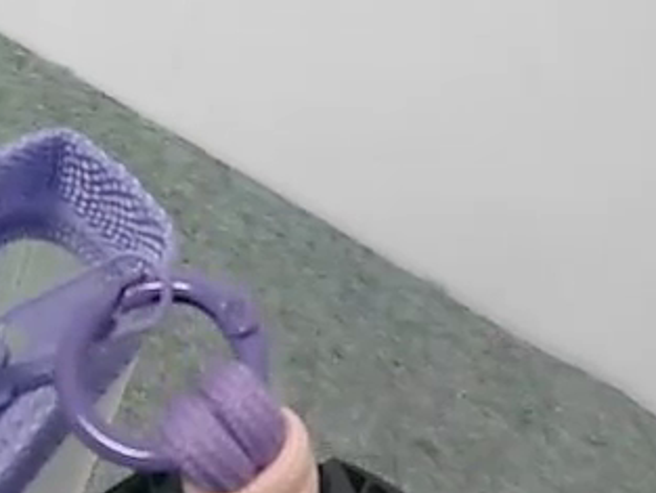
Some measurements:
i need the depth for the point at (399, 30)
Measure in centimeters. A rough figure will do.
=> 42 cm
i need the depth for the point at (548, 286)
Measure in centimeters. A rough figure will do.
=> 46 cm
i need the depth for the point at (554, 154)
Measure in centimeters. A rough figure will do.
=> 43 cm
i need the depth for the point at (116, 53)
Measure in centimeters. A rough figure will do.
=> 47 cm
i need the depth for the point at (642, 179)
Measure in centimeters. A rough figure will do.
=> 42 cm
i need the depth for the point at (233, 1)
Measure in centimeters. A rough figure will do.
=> 44 cm
